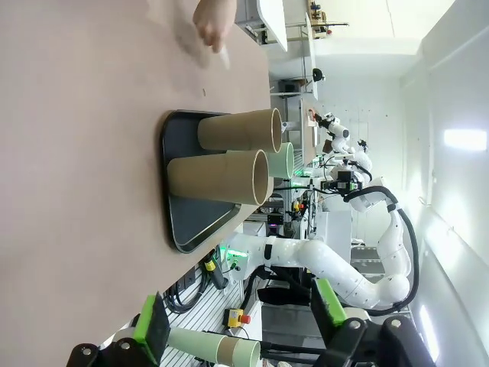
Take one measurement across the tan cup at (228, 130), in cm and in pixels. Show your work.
Actual span ≈ 16.4 cm
Opposite edges: (198, 130), (280, 130)
Span in pixels = 280 − 198 = 82 px
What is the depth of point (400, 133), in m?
4.348
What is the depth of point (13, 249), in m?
0.196
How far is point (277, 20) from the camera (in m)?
1.336
